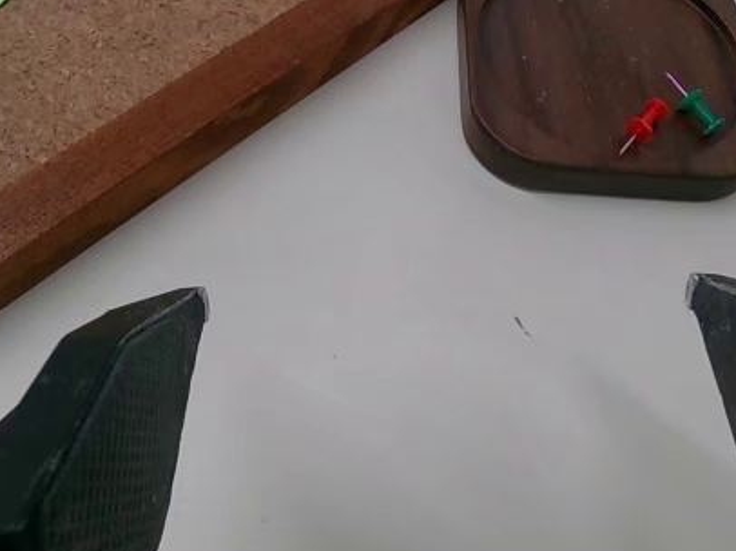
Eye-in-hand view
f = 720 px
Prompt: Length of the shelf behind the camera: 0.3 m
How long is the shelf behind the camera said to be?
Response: 0.3 m

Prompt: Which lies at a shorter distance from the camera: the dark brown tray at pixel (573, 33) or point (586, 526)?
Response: point (586, 526)

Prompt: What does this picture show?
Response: It shows a robot gripper's dark fingers over a white surface, with a framed cork board and a dark wooden tray holding two pushpins nearby.

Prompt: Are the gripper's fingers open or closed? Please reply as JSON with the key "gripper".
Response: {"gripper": "open"}

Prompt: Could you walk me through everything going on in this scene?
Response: A white surface with a few small marks fills most of the view, with a cork board in a reddish-brown wooden frame at the upper left. At the upper right is a dark brown wooden tray with rounded corners, holding a red pushpin and a green pushpin. The dark, textured fingers of a gripper reach in from the left and right edges.

